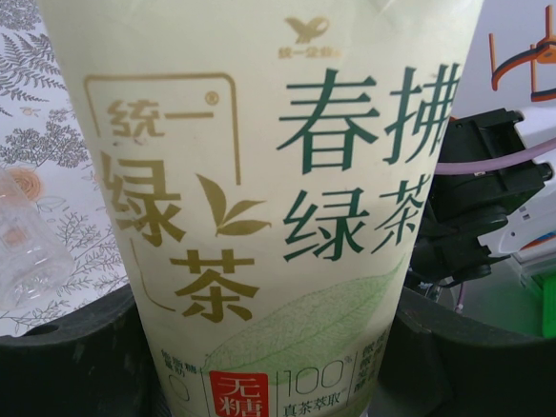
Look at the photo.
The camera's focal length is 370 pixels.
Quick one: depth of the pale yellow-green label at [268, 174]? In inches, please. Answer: 2.1
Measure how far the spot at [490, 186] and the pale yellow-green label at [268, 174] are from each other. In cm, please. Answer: 25.6
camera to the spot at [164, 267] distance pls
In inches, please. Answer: 2.4
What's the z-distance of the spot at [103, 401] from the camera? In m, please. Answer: 0.067
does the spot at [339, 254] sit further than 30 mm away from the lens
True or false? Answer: True
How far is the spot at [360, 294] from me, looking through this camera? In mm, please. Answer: 69
